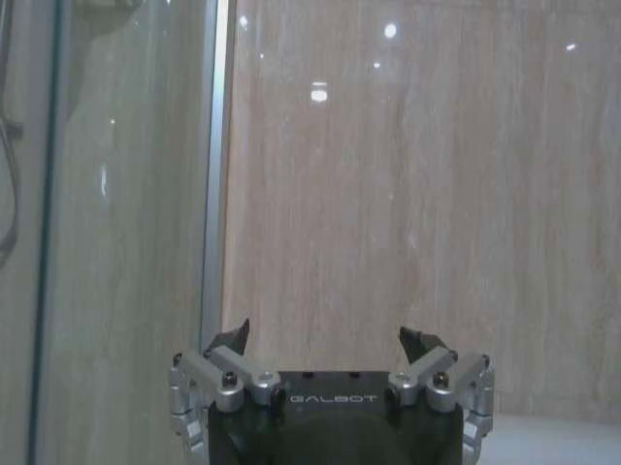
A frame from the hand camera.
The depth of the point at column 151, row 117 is 625 millimetres.
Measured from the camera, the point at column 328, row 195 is 644 millimetres away.
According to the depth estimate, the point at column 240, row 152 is 652 millimetres from the camera.
